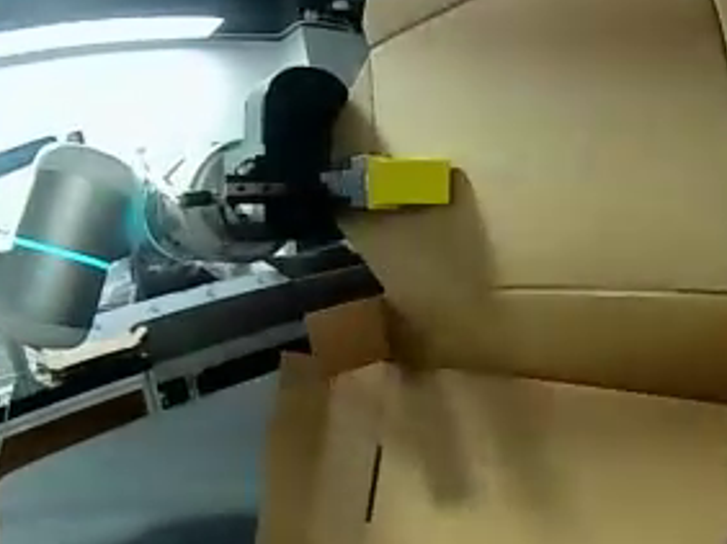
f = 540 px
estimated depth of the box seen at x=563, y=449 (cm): 21
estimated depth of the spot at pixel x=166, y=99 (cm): 336
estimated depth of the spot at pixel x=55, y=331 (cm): 40
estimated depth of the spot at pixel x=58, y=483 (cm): 51
